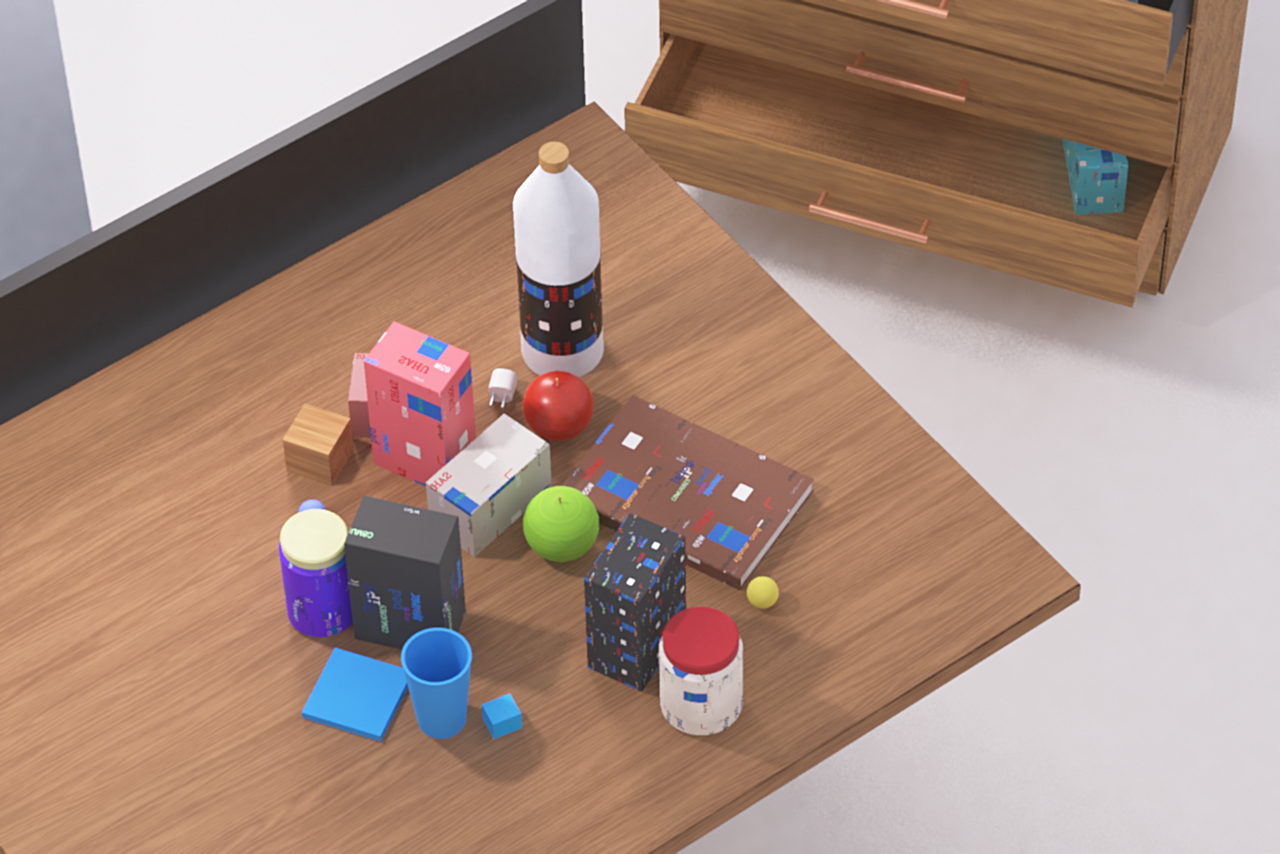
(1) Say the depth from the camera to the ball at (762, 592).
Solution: 450 centimeters.
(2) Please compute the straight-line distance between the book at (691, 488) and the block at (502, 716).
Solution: 35 centimeters.
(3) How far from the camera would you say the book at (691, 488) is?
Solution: 459 centimeters.
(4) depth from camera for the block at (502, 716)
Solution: 441 centimeters.
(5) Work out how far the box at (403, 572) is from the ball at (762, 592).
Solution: 38 centimeters.
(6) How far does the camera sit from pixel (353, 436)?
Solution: 467 centimeters.
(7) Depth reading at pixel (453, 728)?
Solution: 441 centimeters.
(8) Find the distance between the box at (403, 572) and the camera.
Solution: 439 centimeters.
